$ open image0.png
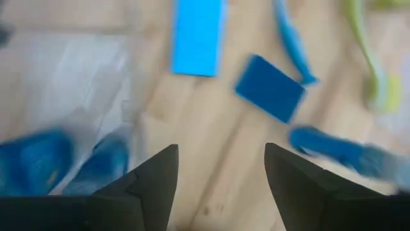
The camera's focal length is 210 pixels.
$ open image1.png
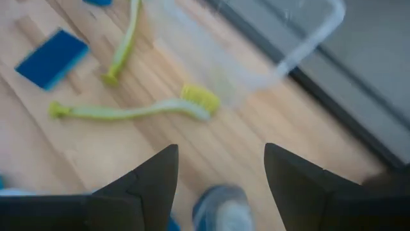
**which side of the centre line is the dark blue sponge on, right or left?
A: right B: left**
B

